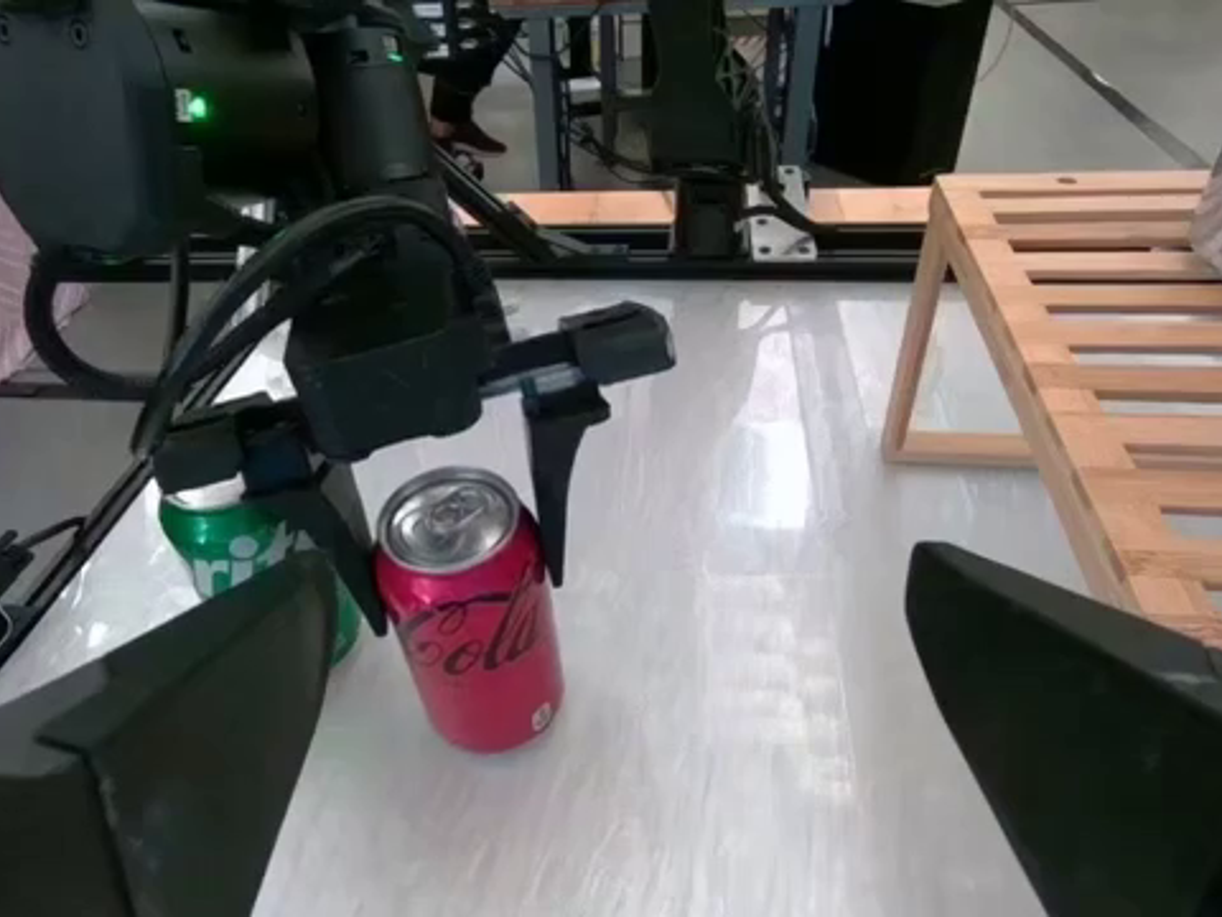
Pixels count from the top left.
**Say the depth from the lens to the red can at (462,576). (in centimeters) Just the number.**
28.7

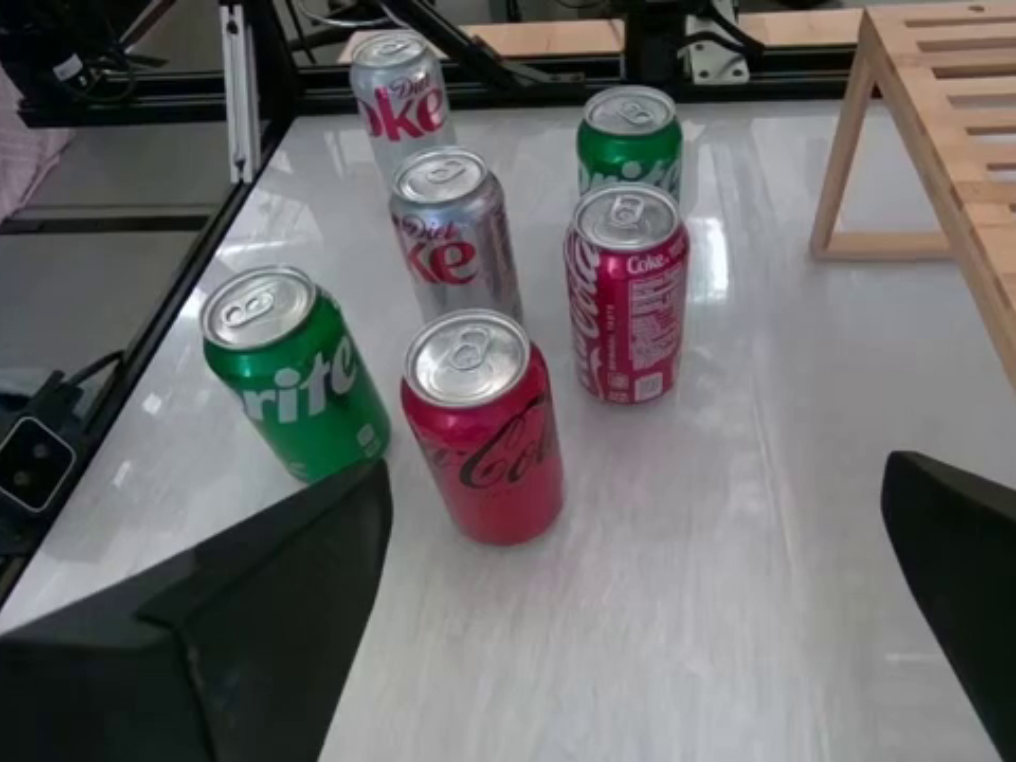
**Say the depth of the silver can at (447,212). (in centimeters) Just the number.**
36.8

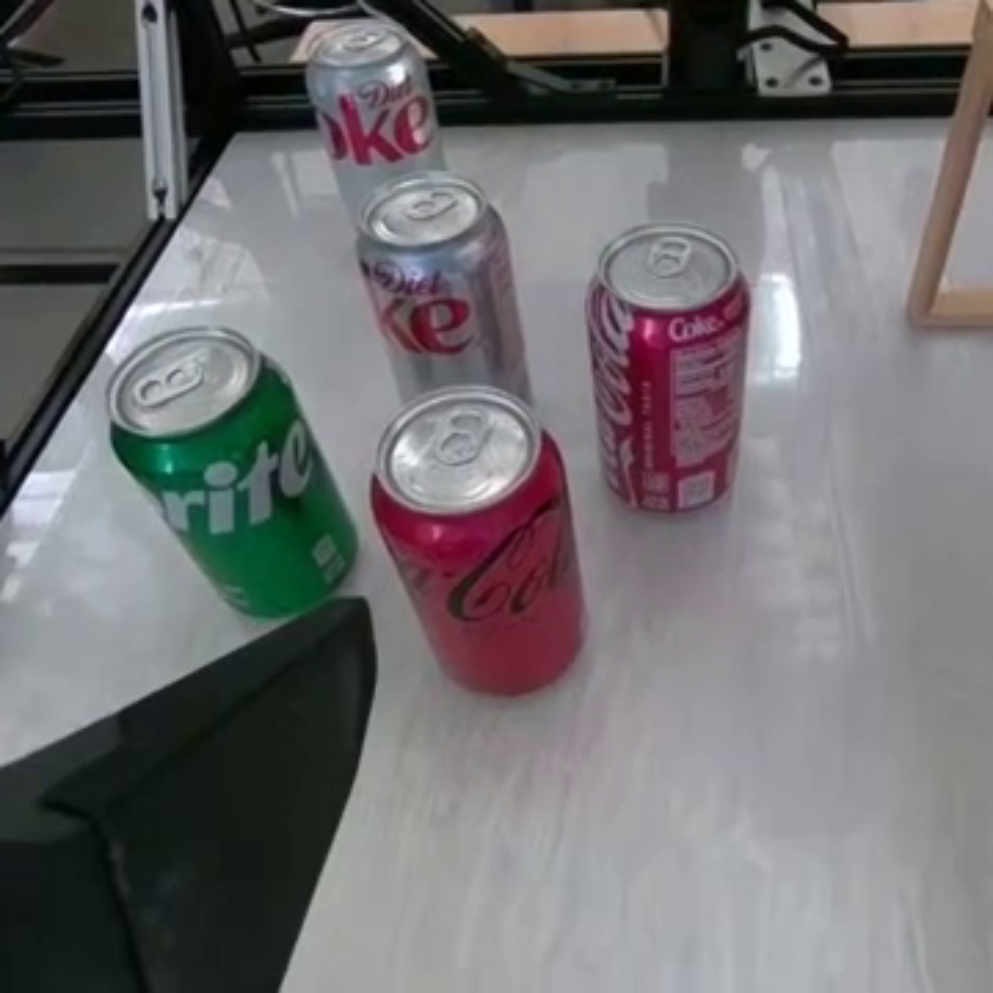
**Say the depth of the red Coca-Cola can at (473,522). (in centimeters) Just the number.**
27.9

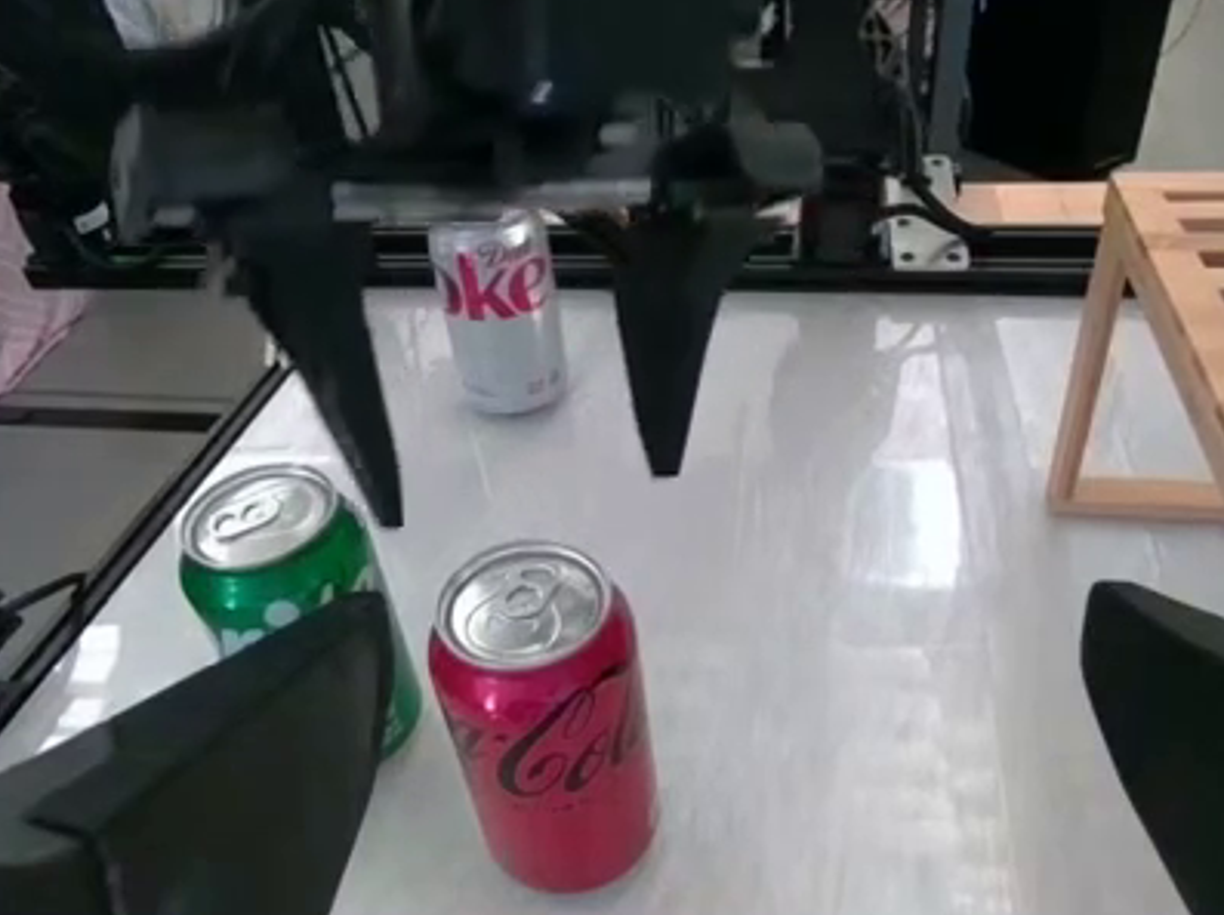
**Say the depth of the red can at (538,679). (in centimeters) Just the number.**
29.0

